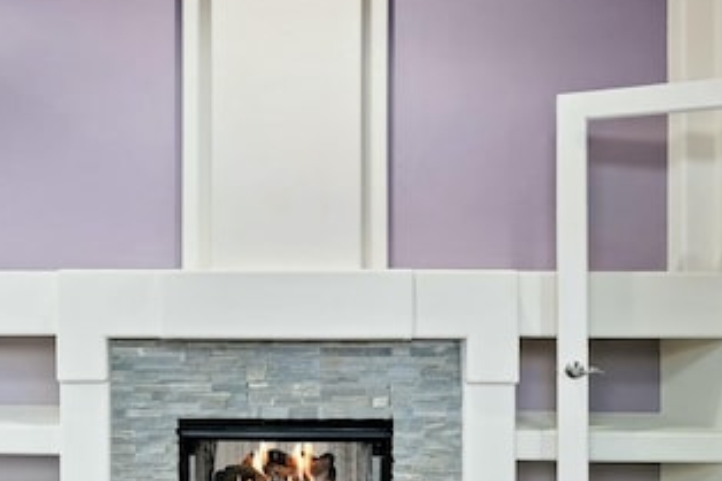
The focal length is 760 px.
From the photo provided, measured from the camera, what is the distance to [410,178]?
11.6 feet

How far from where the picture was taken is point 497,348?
3071 mm

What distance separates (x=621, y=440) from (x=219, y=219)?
1.87 m

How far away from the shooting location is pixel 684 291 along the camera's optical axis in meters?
3.20

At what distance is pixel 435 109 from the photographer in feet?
11.8

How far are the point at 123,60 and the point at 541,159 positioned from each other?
1.97 meters

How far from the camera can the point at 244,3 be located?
10.6 feet

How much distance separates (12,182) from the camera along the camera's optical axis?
337 centimetres

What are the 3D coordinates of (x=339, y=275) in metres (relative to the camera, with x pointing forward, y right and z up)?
(3.01, -0.09, -0.14)

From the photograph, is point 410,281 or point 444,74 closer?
point 410,281

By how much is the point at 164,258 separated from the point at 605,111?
1.96m

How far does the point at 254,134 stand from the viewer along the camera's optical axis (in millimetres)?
3198

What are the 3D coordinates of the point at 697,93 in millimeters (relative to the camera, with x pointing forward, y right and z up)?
(3030, 1238, 534)

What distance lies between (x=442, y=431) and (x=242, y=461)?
866 mm

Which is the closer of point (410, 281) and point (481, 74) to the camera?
point (410, 281)

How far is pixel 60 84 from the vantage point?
11.2ft

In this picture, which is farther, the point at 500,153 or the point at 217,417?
the point at 500,153

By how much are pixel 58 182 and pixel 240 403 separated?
1330 millimetres

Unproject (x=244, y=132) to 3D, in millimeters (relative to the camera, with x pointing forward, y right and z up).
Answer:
(3195, -493, 447)

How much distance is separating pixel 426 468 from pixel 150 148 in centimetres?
187

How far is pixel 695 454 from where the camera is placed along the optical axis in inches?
123
